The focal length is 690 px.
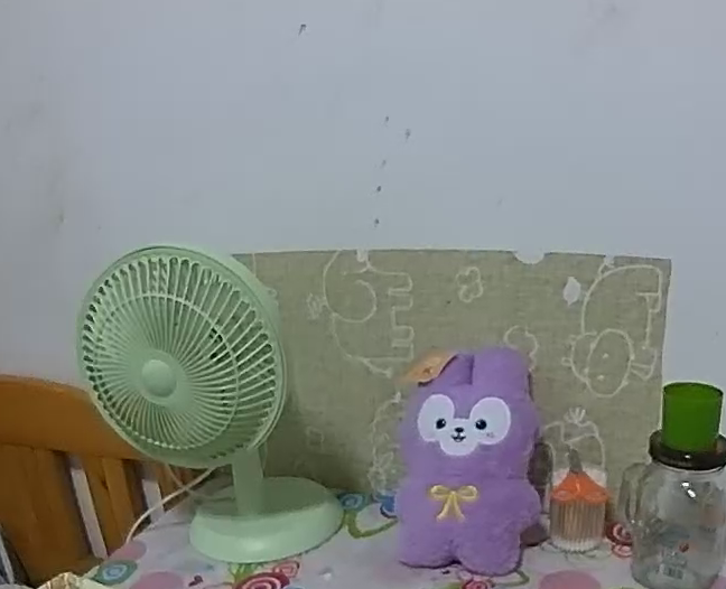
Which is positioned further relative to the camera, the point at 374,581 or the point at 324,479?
the point at 324,479

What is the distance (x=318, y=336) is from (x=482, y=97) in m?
0.320

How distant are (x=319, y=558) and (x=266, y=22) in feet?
1.943

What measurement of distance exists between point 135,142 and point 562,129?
535 millimetres

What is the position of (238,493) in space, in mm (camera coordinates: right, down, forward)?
(-139, 208, 718)

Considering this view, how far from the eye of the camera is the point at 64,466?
1012mm

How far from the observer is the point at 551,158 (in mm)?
653

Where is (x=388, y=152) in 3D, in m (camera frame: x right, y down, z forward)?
(0.023, -0.151, 0.723)

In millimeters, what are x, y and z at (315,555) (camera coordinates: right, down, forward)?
(-53, 261, 664)

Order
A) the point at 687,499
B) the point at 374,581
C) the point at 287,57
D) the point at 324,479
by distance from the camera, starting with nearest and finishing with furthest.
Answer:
the point at 687,499
the point at 374,581
the point at 287,57
the point at 324,479

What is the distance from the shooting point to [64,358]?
98.4 centimetres

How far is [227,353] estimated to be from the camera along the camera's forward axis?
58.6cm

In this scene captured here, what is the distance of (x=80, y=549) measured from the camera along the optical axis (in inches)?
40.38

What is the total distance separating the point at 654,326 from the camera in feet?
2.079

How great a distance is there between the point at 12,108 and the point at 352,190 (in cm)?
60.9

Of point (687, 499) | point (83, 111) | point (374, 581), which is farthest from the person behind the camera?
point (83, 111)

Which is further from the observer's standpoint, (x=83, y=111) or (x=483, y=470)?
(x=83, y=111)

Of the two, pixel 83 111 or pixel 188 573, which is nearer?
pixel 188 573

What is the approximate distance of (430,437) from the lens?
0.644m

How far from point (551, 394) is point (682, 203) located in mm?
239

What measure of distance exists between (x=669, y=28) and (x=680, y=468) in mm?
415

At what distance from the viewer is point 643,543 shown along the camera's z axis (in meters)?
0.537

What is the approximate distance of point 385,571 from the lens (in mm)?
622
